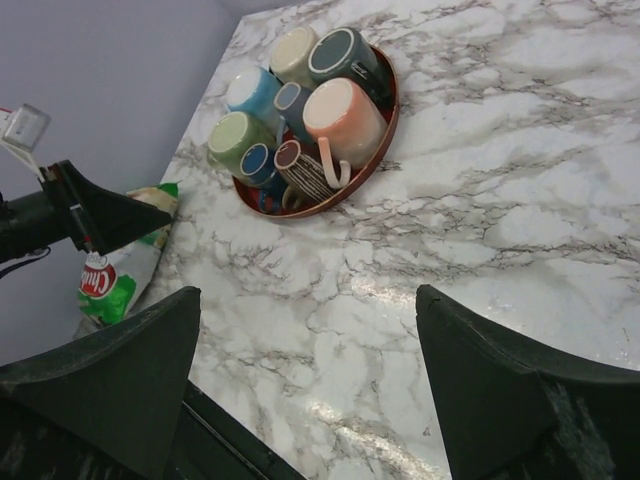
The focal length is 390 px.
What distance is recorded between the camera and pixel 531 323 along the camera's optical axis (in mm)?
358

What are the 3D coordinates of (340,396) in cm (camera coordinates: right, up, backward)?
(2.0, -17.2, -43.8)

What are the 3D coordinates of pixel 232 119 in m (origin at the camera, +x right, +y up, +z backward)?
(-0.133, 0.181, -0.577)

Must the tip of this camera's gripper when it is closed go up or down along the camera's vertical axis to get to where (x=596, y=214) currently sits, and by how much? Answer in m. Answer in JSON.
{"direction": "up", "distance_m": 0.045}

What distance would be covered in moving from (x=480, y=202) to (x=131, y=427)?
0.407m

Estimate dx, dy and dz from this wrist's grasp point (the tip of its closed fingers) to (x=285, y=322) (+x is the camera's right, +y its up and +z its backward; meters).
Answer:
(-0.043, -0.086, -0.368)

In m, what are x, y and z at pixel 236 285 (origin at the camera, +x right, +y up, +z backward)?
(-0.130, -0.065, -0.592)

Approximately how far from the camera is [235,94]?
60.6 cm

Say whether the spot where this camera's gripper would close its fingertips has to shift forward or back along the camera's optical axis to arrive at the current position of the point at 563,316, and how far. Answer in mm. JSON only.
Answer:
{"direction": "forward", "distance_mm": 197}

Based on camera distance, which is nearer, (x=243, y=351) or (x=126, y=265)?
(x=243, y=351)

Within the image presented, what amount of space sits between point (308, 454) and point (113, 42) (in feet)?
2.590

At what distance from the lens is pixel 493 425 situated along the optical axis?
3.24 inches

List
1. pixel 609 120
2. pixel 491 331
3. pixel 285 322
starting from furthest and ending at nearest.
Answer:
pixel 285 322
pixel 609 120
pixel 491 331

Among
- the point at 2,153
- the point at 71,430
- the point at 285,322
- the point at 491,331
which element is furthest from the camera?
the point at 2,153

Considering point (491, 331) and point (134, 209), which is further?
point (134, 209)

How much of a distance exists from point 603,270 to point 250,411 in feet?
1.379

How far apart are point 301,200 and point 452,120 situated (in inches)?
8.69

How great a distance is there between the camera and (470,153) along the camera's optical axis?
45.2 centimetres

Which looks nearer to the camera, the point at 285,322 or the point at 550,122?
the point at 550,122

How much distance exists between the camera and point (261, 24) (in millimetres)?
827

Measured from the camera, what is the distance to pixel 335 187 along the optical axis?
20.03 inches

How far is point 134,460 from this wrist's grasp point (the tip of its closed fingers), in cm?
7.5

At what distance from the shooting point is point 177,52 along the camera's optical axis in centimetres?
83.6

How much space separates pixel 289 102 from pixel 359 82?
96 millimetres

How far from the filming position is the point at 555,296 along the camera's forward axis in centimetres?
35.5

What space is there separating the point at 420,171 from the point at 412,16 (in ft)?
0.895

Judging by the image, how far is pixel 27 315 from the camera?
0.738 meters
